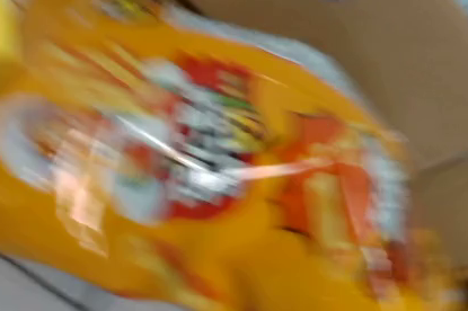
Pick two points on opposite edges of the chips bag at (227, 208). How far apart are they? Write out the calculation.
Real size ≈ 12.6 cm
Edge pixels: (193, 310), (284, 43)
Size in the image = √((284 - 193)² + (310 - 43)²) = 282 px
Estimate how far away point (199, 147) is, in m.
0.269
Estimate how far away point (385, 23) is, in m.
0.377
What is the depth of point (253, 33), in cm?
31.6
